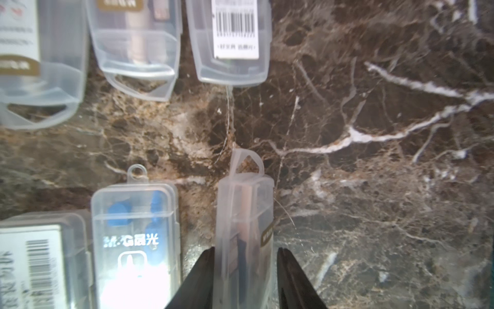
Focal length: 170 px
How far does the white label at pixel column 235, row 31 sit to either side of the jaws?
Left: 0.6 cm.
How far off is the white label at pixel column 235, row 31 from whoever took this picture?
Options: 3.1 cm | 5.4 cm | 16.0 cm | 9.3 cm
9.3 cm
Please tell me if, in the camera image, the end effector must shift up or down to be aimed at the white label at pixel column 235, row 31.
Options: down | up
up
